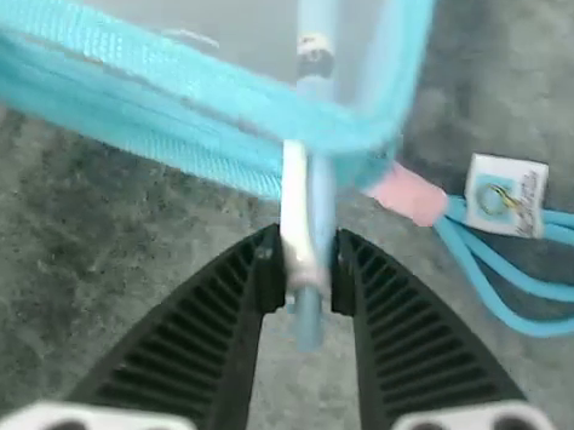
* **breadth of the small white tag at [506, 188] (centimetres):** 3
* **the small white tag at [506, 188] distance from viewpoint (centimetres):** 21
